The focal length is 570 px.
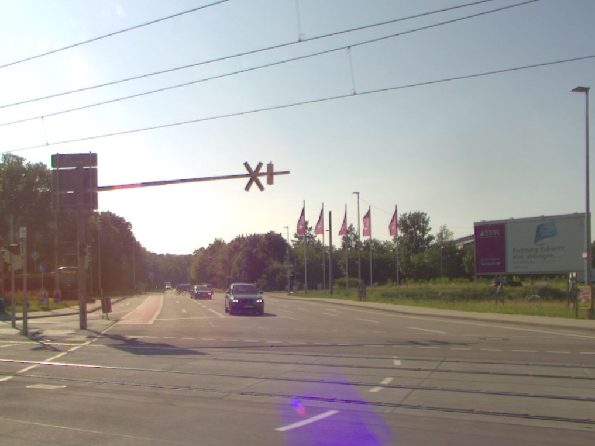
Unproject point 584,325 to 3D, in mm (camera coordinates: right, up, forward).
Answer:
(10038, -3545, 21507)

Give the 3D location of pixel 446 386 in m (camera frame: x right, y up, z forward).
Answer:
(2.38, -2.55, 9.46)

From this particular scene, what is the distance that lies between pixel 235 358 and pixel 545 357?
679 centimetres

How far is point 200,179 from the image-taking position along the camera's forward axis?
22.4 m

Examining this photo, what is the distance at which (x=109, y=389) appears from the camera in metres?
8.74

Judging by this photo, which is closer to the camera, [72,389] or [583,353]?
[72,389]

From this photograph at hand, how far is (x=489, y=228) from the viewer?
4740 cm

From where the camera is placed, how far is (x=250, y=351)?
1406 centimetres

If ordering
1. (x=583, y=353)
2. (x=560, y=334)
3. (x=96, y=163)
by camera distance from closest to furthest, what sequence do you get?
(x=583, y=353) → (x=560, y=334) → (x=96, y=163)

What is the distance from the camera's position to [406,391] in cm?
889

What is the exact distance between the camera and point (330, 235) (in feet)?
213

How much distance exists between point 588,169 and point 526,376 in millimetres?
15849

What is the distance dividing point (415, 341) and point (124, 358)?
8131mm

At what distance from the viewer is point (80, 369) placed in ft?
35.8

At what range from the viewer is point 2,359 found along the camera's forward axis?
12446 millimetres

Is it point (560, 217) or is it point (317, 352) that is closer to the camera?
point (317, 352)

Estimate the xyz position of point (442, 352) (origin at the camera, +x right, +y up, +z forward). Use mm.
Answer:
(3402, -2974, 13932)

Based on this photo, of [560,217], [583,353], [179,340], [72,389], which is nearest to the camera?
[72,389]

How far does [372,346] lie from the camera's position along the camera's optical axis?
15.1 meters

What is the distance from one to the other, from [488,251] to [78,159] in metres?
34.9

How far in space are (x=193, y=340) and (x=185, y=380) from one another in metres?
6.87

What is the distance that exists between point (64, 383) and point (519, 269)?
138 ft

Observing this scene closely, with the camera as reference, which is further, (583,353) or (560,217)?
(560,217)
